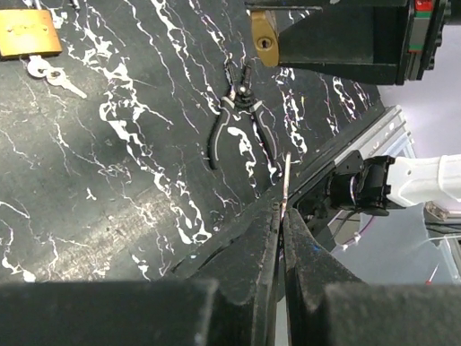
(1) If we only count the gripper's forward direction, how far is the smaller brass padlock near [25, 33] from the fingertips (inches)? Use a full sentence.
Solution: Along the tool axis, the smaller brass padlock near [25, 33] sits beyond the tool tip by 10.8 inches.
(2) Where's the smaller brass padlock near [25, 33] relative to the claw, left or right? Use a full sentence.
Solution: The smaller brass padlock near [25, 33] lies to the gripper's left.
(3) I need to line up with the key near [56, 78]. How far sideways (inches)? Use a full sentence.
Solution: The left/right displacement of the key near [56, 78] relative to the tool tip is 9.8 inches left.
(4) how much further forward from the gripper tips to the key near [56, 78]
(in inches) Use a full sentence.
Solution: Projected onto the approach axis, the distance from the fingertips to the key near [56, 78] comes to 10.2 inches.
